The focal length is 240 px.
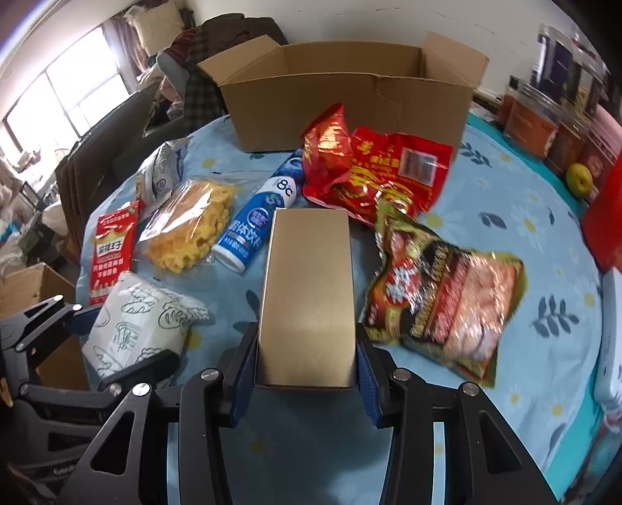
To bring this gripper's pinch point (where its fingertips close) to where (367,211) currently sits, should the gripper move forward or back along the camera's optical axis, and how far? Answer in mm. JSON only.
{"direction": "forward", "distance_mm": 24}

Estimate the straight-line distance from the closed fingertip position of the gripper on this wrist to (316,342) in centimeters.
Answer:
3.1

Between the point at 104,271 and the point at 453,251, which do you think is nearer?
the point at 453,251

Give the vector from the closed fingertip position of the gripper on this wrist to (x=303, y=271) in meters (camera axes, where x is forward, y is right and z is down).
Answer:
(-0.012, -0.002, -0.034)

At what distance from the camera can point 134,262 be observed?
7.24 inches

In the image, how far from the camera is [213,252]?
0.519 feet

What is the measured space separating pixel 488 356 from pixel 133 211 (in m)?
0.297

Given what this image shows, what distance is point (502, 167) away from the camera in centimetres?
19.5

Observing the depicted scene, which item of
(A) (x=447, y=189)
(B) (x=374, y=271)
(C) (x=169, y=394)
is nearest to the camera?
(C) (x=169, y=394)

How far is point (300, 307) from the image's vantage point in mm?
108

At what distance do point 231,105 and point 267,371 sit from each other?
22.8 cm

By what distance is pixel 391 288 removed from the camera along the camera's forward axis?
0.118m

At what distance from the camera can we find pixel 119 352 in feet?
0.334

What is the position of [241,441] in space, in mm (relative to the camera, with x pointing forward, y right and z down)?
(109, -38, 102)

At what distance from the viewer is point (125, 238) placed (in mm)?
175

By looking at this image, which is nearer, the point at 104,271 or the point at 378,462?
the point at 378,462

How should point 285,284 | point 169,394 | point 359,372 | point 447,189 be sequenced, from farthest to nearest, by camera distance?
point 447,189
point 285,284
point 359,372
point 169,394

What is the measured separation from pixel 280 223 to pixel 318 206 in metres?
0.060

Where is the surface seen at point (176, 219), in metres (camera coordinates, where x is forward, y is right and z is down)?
(0.161, -0.099, -0.035)

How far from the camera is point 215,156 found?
24.3cm

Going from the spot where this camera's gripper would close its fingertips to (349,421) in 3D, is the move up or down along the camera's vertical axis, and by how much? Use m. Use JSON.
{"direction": "down", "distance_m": 0.049}

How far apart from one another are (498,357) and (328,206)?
0.514ft

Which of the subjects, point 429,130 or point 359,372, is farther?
point 429,130

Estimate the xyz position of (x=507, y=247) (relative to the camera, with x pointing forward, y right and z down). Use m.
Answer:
(0.145, 0.165, -0.015)

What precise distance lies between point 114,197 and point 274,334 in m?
0.290

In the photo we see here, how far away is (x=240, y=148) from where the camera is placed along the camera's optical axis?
248 mm

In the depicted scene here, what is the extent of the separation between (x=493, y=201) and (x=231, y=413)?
252 millimetres
